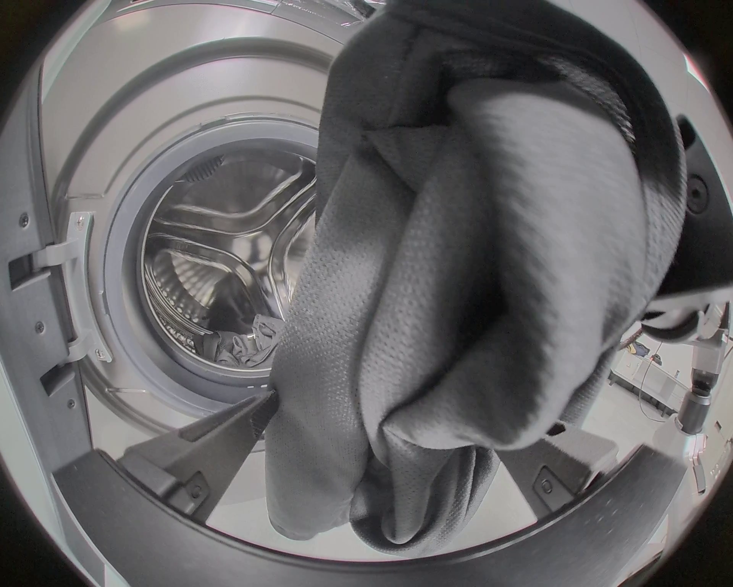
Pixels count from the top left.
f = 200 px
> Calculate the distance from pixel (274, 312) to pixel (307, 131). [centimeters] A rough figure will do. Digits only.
42
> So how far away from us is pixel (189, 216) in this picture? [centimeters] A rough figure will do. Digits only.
30
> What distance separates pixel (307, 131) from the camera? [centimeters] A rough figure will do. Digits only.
13
